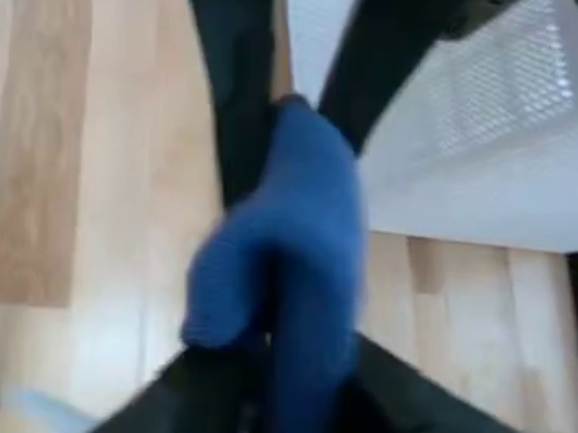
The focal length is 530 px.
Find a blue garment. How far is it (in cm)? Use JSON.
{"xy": [277, 266], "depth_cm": 7.4}
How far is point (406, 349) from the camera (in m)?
0.402
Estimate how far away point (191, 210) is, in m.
0.338
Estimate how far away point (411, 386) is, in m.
0.072
